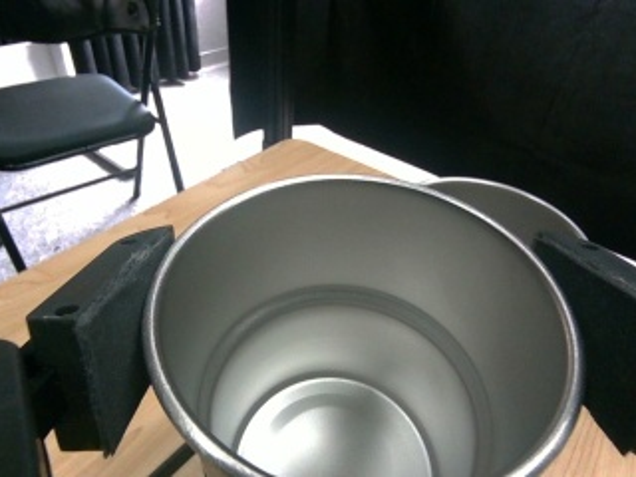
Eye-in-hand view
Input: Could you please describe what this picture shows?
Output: A gripper's two black fingers are on either side of an open metal cup above a wooden table, with another metal cup behind it and a black folding chair and dark curtains in the background.
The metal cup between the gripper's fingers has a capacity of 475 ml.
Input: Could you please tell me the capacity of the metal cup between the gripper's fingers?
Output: The metal cup has a capacity of 475 ml.
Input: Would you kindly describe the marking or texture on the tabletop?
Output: The tabletop has a light brown wood-grain pattern.
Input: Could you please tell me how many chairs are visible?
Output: One chair.
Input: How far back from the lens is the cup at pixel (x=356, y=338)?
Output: Roughly 122 mm from the viewpoint.
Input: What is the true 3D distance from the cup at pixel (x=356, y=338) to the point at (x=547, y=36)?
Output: My estimate is 1160 mm.
